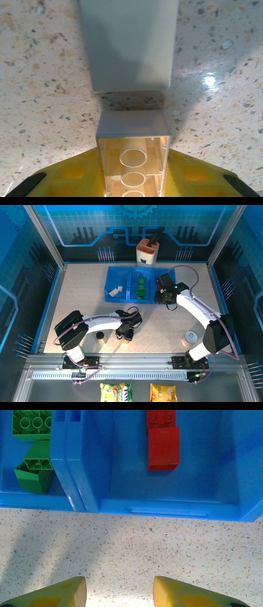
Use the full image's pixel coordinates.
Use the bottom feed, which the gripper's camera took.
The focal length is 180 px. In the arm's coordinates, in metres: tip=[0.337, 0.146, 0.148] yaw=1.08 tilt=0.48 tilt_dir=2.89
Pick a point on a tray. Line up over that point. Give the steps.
Tray: pixel (166, 507)
Where the gripper would land: (132, 546)
Offset right in the image ≈ 0.035 m
Offset up in the image ≈ 0.045 m
Image right, in the arm's axes = (cos(yaw), sin(yaw)) = (cos(1.08), sin(1.08)) = (0.471, 0.882)
Image up, in the arm's axes = (-sin(yaw), cos(yaw)) = (-0.882, 0.471)
Move = offset right × image right + offset up × image up = 0.035 × (0.471, 0.882) + 0.045 × (-0.882, 0.471) = (-0.023, 0.052) m
Target = tip + move = (0.337, 0.146) + (-0.023, 0.052) = (0.314, 0.198) m
Length of the move = √((-0.023)² + 0.052²) = 0.057 m
Lined up to begin with (within 0.02 m)? 0.057 ≥ 0.02, so no
